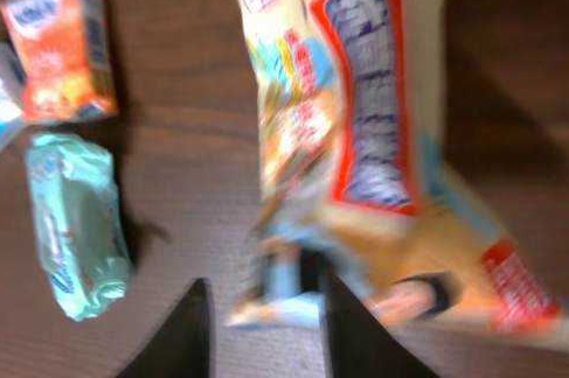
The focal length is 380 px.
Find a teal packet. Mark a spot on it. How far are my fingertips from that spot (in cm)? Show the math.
Where the fingertips would meet: at (252, 305), depth ≈ 9.5 cm
Teal packet: at (84, 257), depth ≈ 21.5 cm
Ahead = object depth - fingertip depth = 21.5 - 9.5 = 12.0 cm
Right of the fingertips ≈ -9.6 cm
Down from the fingertips ≈ 1.7 cm
Total distance = sqrt(ahead^2 + right^2 + down^2) = sqrt(12.0^2 + (-9.6)^2 + 1.7^2) = 15.5 cm
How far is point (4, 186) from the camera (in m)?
0.273
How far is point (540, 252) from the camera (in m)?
0.189
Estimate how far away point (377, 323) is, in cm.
6.7
